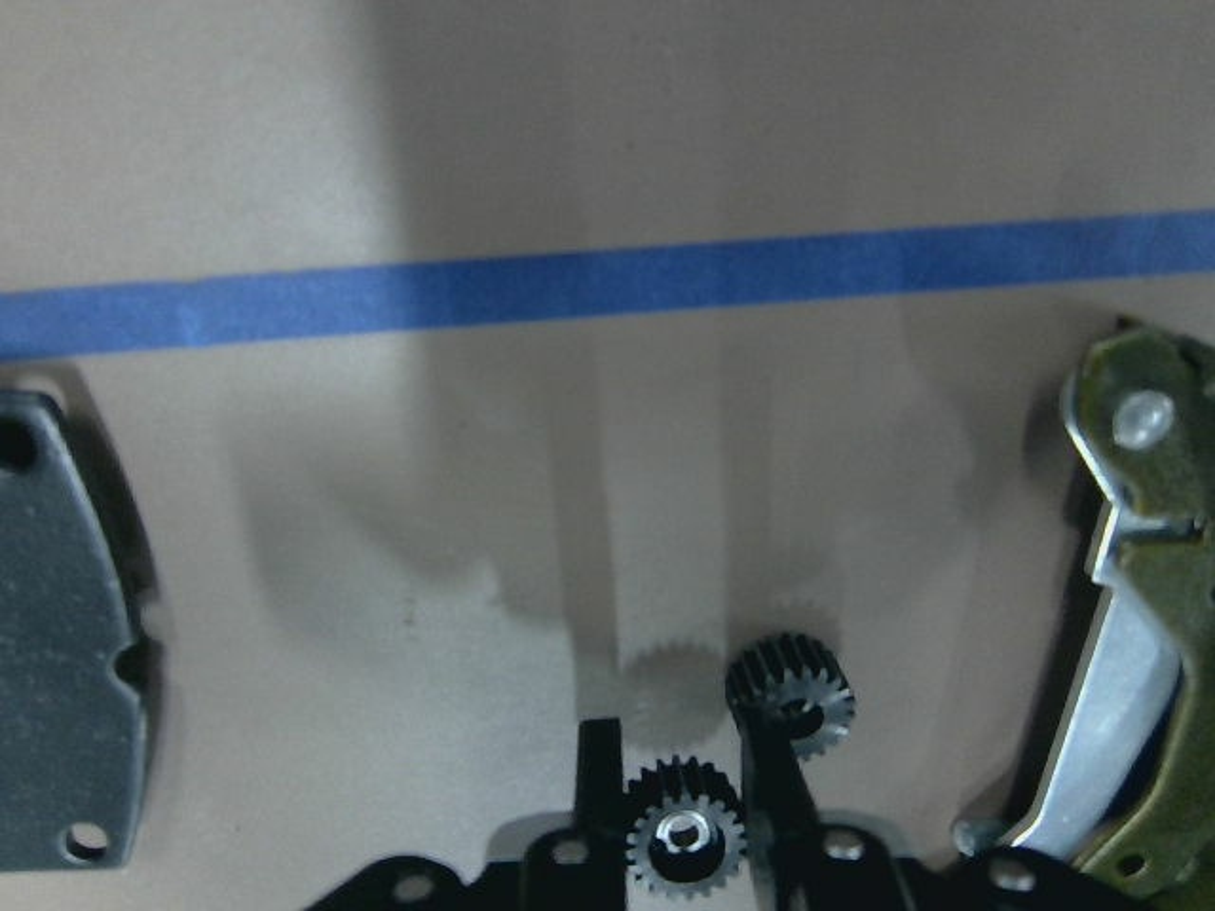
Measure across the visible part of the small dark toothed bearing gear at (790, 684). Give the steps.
True size ≈ 2.3 cm
Opposite edges: (744, 651), (850, 728)
Size in pixels = √((850 - 744)² + (728 - 651)²) = 131 px
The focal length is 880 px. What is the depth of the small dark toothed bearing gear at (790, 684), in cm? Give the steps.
Depth = focal length · true size / size in pixels = 880 · 2.3 / 131 = 15.5 cm
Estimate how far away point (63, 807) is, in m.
0.142
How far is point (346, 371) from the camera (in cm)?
12.8
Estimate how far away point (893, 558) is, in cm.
15.4
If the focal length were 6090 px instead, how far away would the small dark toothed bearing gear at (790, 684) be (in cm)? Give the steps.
Depth = focal length · true size / size in pixels = 6090 · 2.3 / 131 = 106.9 cm
